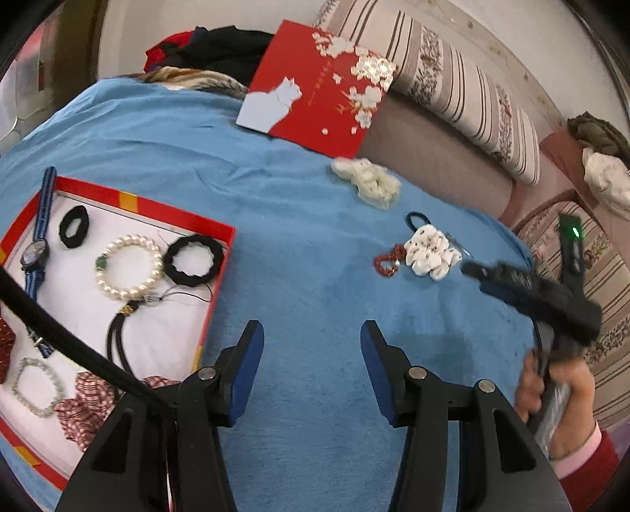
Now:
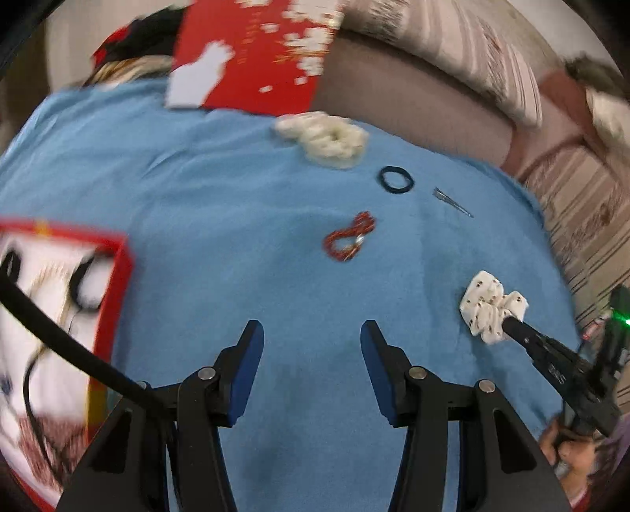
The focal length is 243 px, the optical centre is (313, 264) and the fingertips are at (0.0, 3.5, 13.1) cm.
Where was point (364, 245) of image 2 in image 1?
[400, 269]
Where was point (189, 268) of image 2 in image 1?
[282, 266]
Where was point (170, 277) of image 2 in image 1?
[265, 271]
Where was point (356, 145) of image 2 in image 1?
[393, 192]
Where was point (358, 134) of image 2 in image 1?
[394, 183]
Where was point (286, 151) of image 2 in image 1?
[342, 188]
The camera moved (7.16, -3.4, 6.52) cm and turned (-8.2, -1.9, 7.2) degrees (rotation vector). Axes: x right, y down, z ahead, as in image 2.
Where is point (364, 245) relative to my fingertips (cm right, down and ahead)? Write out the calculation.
Match in image 1: (400, 269)
Lens distortion: too large to triangulate
Depth by eye ≈ 23.4 cm
Right of the camera ≈ 5.1 cm
Down from the camera ≈ -1.8 cm
From the fingertips = (right, down, depth) − fingertips = (5.1, -1.8, 23.4) − (0.0, 3.5, 13.1) = (5.1, -5.3, 10.3) cm
Between the fingers? no
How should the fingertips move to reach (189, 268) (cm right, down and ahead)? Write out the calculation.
Match in image 1: (282, 266)
Lens distortion: too large to triangulate
Depth by eye ≈ 17.4 cm
Right of the camera ≈ -9.8 cm
Down from the camera ≈ 0.3 cm
From the fingertips = (right, down, depth) − fingertips = (-9.8, 0.3, 17.4) − (0.0, 3.5, 13.1) = (-9.8, -3.2, 4.3) cm
Between the fingers? no
